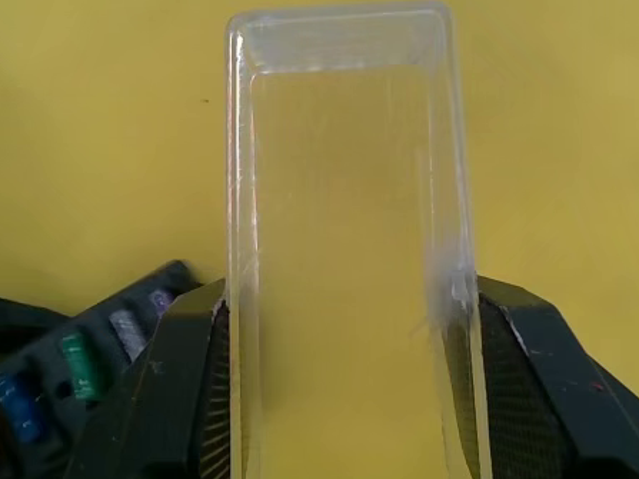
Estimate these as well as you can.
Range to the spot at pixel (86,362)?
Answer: Approximately 15.1 cm.
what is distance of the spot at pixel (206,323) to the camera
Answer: Its depth is about 7.4 cm.
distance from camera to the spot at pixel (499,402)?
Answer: Close to 7.6 cm.
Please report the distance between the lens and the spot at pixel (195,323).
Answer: Somewhere near 7.4 cm.
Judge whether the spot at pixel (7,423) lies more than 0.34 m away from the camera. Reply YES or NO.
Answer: NO
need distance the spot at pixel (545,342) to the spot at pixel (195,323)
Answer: Somewhere around 4.4 cm.
